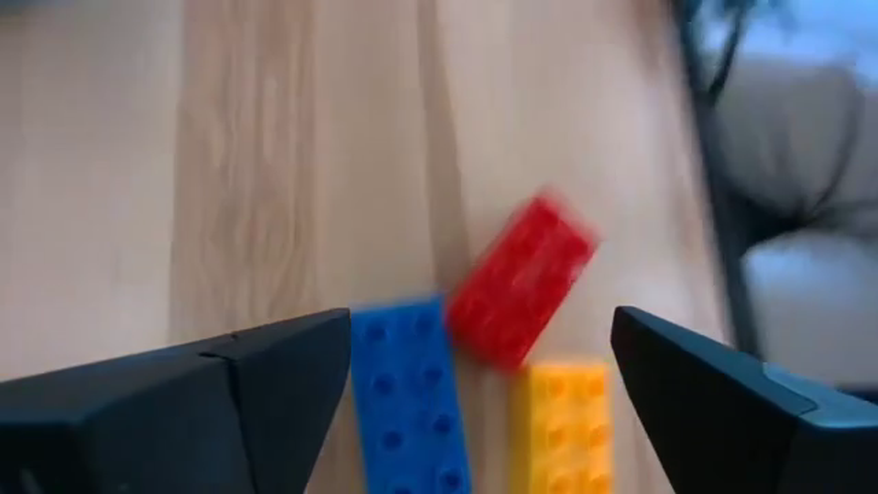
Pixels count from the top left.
Input: Is the closest approach of the TCP's axis to the yellow block at (x=563, y=426) within 0.034 m? Return a boolean.
Output: False
Input: Tell me how to nudge the arm so it's aiming right at the blue block at (x=409, y=398). Give it in m. Round it.
Output: Left by 0.02 m / down by 0.03 m
Input: Where does the red block at (x=521, y=280) sit laterally compared with the fingertips, in m? Round it.
Output: Right by 0.02 m
Input: Give the along-axis distance from the fingertip plane to the red block at (x=521, y=280). Give it in m. Round it.
Output: 0.05 m
Input: 0.056 m forward along the gripper axis — would that still leave it short of the yellow block at (x=563, y=426)? Return a boolean.
Output: False
